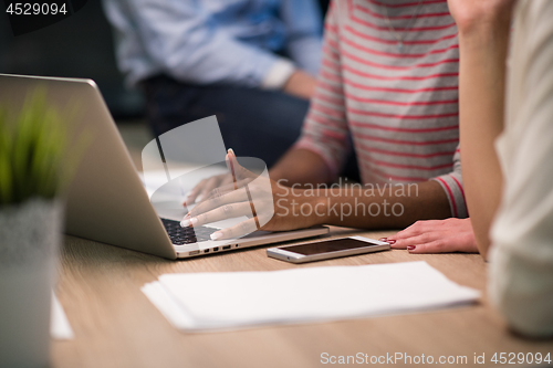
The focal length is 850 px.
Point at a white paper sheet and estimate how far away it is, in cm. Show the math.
Location: (301, 295)
Edges: (152, 302), (477, 292)
Apparent size = sqrt((477 - 152)**2 + (302 - 292)**2) = 325 px
Actual size ~ 28.8 cm
Depth = focal length * actual size / apparent size = 850 * 28.8 / 325 = 75.3 cm
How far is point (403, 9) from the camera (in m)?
1.301
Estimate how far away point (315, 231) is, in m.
0.984
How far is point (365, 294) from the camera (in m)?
0.755
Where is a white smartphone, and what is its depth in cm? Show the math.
Location: (326, 249)
Edges: (267, 254), (387, 243)
Apparent size = sqrt((387 - 267)**2 + (254 - 243)**2) = 121 px
Actual size ~ 12.6 cm
Depth = focal length * actual size / apparent size = 850 * 12.6 / 121 = 88.5 cm
